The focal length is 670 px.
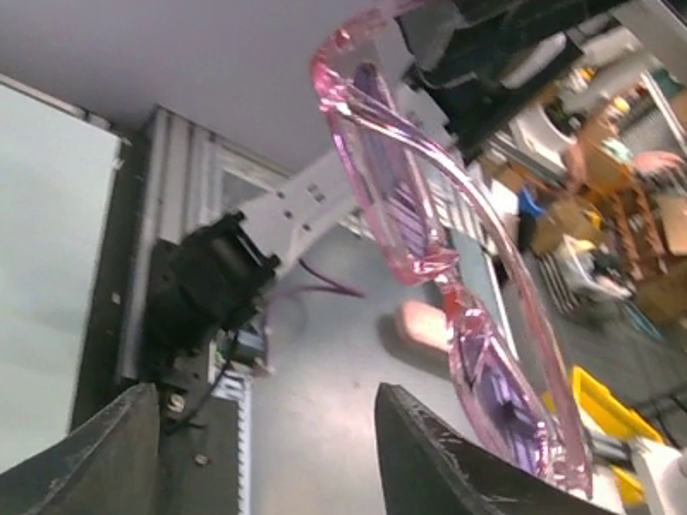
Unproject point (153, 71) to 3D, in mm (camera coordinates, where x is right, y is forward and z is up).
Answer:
(-217, 762, 212)

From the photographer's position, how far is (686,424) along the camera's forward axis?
3089 mm

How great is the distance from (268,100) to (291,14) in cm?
11.1

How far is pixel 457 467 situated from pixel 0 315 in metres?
0.531

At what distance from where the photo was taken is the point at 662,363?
11.571 feet

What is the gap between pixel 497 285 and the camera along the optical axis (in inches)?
42.20

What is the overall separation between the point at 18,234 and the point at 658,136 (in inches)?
174.99

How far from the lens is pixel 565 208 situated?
3312mm

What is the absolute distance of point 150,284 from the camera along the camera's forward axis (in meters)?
0.642

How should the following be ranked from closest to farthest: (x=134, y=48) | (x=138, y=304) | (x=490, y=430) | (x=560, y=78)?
(x=490, y=430) < (x=560, y=78) < (x=138, y=304) < (x=134, y=48)

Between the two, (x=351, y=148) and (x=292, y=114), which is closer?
(x=351, y=148)

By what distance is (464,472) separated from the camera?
0.094 metres

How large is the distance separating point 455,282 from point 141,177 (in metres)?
0.623

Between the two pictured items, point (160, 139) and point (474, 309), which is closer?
point (474, 309)

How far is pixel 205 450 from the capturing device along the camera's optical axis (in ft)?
1.885

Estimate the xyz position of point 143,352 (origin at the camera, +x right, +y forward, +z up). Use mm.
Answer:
(-181, 587, -86)

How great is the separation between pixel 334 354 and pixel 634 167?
11.810ft

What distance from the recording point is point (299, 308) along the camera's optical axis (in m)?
0.766

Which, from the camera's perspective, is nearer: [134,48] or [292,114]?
[134,48]

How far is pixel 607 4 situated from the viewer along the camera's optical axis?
214 mm

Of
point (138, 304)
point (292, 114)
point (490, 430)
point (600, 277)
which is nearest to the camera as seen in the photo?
point (490, 430)

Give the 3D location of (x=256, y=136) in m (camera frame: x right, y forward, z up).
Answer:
(-0.110, 0.853, 0.152)

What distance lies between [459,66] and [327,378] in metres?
0.556
